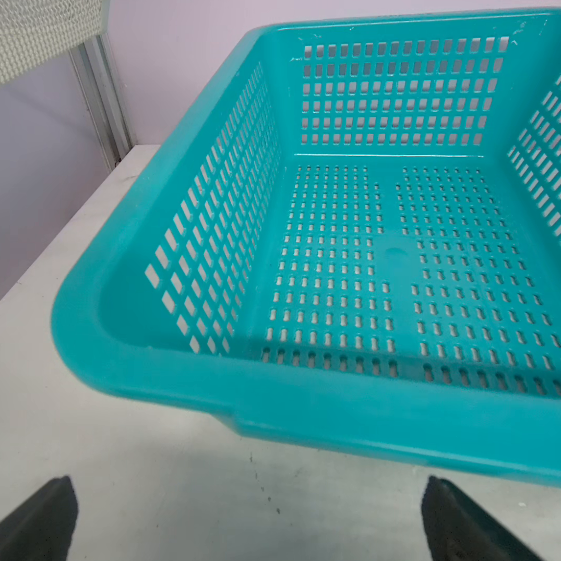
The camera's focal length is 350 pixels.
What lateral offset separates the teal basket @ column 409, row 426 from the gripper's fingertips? Right: 1.3 inches
